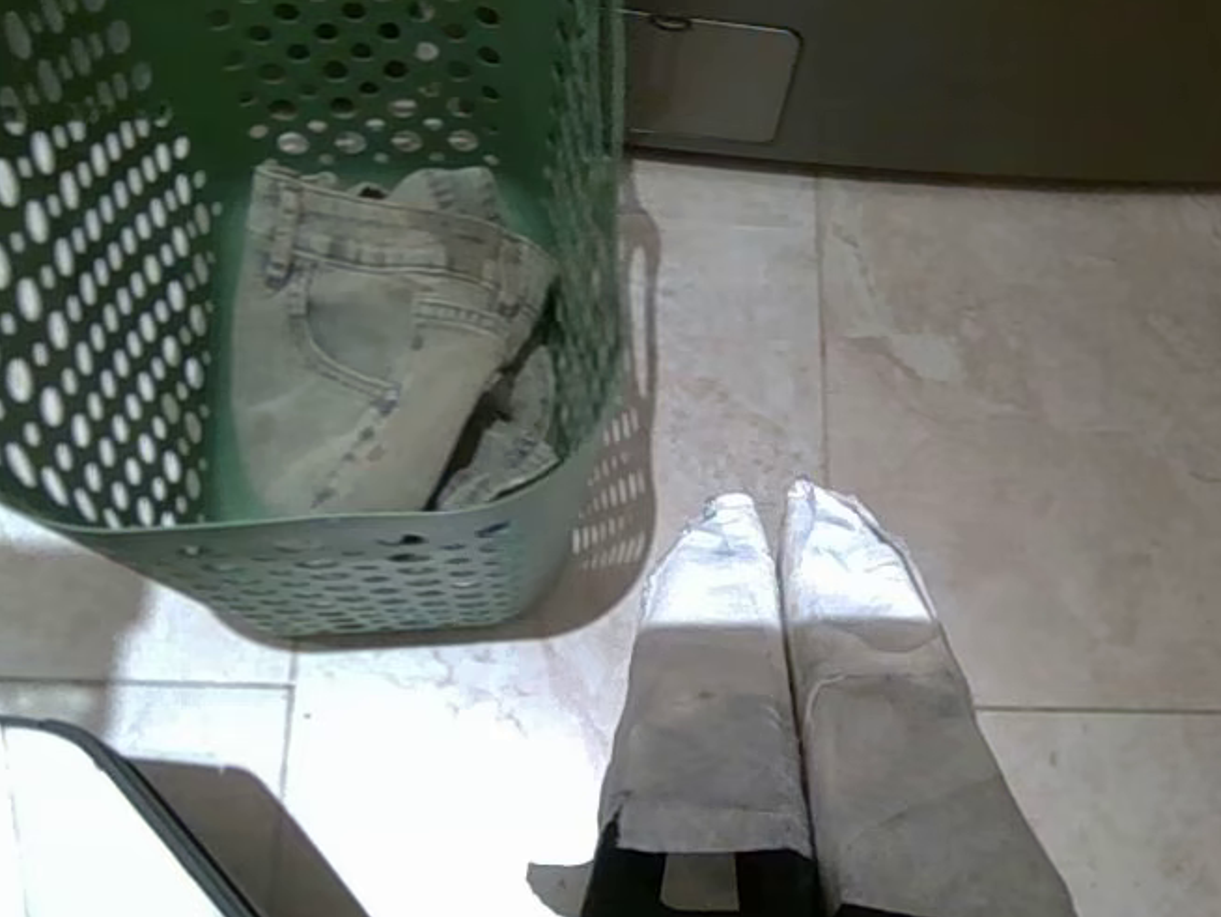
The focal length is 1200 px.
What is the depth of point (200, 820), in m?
0.714
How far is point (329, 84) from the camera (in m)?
0.751
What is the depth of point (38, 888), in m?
0.464
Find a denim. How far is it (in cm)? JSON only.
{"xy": [370, 352], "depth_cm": 70.6}
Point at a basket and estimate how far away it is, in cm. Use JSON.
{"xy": [90, 316], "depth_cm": 60.3}
